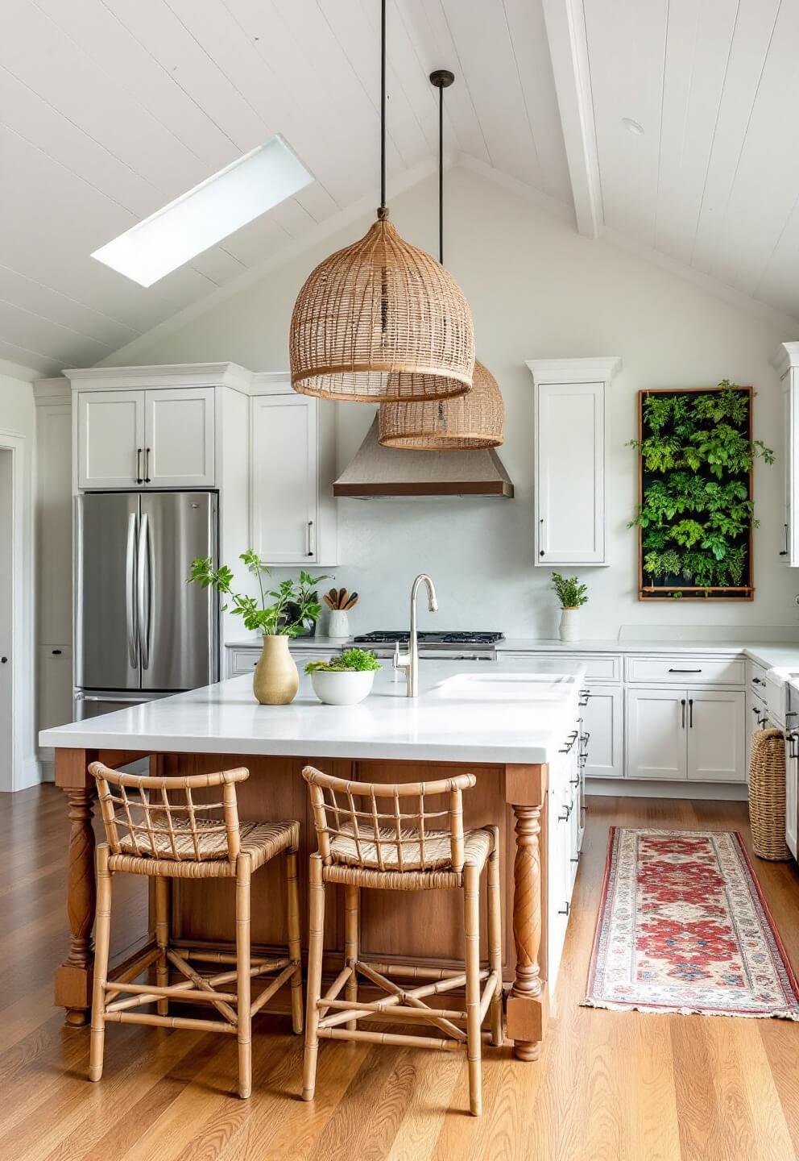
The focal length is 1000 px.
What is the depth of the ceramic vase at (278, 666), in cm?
333.8
